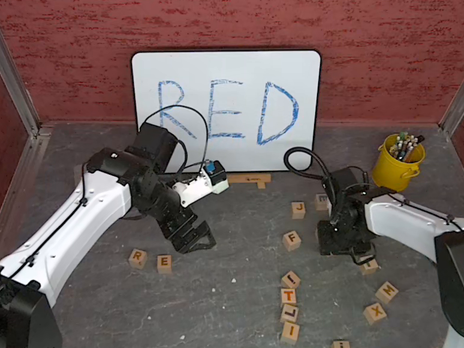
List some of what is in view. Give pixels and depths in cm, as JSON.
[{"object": "wooden block letter R", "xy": [137, 258], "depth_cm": 94.1}, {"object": "yellow pencil cup", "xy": [400, 157], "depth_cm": 99.6}, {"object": "wooden block letter F", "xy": [292, 241], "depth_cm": 96.7}, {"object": "wooden block letter M", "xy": [387, 291], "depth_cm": 89.8}, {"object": "wooden block lower I", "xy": [291, 330], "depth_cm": 84.4}, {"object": "wooden block letter X", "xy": [373, 314], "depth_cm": 87.0}]
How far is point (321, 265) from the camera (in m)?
0.97
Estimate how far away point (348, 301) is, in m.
0.92
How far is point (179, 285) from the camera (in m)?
0.93
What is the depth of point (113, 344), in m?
0.85
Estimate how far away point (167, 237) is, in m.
0.72
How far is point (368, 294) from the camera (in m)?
0.92
